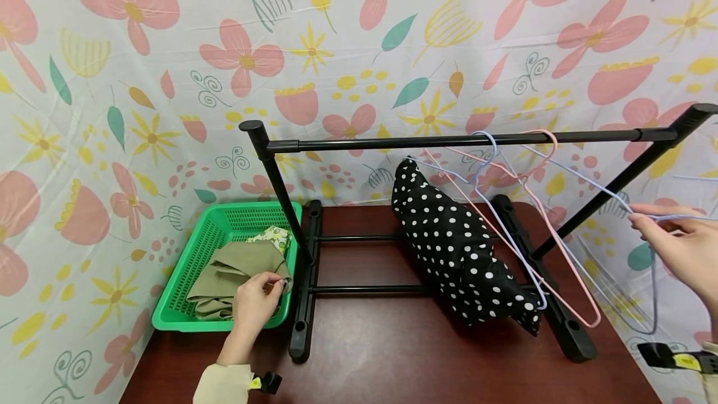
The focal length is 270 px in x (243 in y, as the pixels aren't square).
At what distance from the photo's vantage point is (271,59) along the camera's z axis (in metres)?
0.479

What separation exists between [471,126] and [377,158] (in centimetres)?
22.7

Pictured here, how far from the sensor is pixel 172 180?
26.67 inches

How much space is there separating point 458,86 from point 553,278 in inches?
20.31

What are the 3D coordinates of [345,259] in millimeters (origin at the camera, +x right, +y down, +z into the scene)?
(-9, 172, 723)

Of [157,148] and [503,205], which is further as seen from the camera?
[503,205]

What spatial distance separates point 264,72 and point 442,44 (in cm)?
32.3

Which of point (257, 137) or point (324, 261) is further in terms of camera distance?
point (324, 261)

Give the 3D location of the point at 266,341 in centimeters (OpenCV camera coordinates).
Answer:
(-18.2, 34.1, 58.7)

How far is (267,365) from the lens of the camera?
0.542 meters

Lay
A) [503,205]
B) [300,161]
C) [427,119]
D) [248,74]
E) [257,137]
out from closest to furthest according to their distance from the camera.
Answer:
[257,137], [248,74], [427,119], [300,161], [503,205]

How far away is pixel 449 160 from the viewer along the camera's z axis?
684 millimetres

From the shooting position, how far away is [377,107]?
22.17 inches

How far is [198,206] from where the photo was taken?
80.4 cm

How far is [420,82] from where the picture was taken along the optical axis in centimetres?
51.3

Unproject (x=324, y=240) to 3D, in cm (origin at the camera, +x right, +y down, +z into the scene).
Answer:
(-6.9, 12.0, 75.7)

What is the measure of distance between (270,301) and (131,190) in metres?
0.361

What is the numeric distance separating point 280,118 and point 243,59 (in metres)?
0.133

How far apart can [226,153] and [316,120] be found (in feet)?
0.895

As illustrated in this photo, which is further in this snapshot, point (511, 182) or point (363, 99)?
point (511, 182)

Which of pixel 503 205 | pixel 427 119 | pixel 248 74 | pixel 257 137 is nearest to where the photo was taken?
pixel 257 137

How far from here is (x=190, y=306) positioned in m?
0.601

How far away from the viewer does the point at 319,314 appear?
0.613 meters
